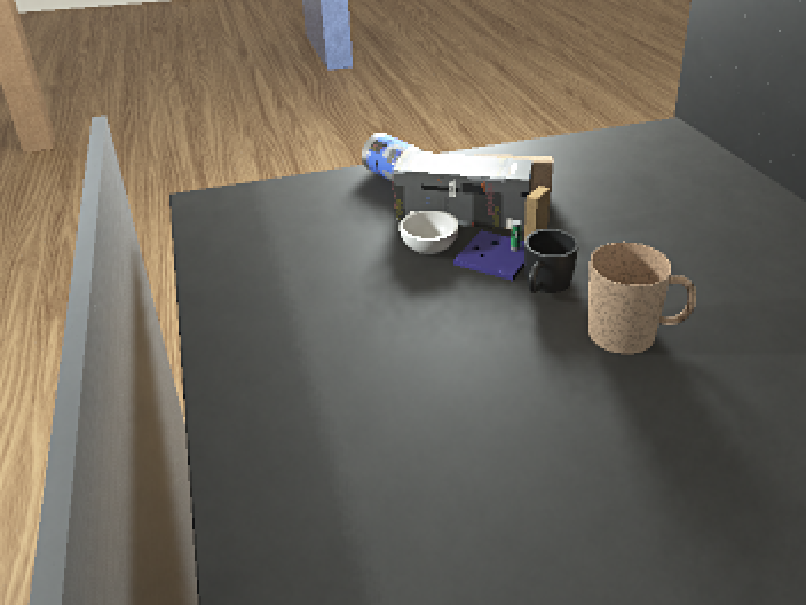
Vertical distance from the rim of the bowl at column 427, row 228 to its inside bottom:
4 cm
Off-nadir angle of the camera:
54 degrees
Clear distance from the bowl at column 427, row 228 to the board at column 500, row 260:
2 cm
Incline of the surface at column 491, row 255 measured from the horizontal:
1 degree
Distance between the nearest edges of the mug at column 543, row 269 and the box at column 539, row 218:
5 cm
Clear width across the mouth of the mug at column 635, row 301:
9 cm
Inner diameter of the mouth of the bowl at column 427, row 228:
8 cm
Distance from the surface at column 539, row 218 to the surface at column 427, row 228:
17 cm
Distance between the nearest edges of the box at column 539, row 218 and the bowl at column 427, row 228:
10 cm
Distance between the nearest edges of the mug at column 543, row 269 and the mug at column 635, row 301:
6 cm
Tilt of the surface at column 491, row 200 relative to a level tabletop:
90 degrees
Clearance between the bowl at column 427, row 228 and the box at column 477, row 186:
3 cm
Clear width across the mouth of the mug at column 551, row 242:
7 cm
